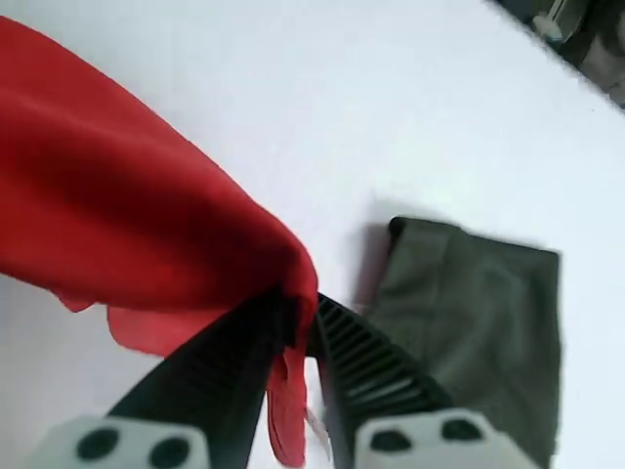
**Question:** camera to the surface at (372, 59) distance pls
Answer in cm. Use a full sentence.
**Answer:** The surface at (372, 59) is at a depth of 34.6cm.

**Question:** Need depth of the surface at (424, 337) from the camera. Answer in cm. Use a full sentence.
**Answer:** The surface at (424, 337) has a depth from the camera of 30.1cm.

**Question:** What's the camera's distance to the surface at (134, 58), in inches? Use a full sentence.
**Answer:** Measured from the camera, the surface at (134, 58) is 11.6in away.

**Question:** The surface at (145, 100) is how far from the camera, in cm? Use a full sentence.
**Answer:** Relative to the camera, the surface at (145, 100) sits at a depth of 29.3cm.

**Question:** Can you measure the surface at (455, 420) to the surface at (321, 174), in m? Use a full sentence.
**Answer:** Taking depth into account, the surface at (455, 420) and the surface at (321, 174) are 0.255m apart.

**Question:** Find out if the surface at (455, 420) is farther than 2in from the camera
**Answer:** yes

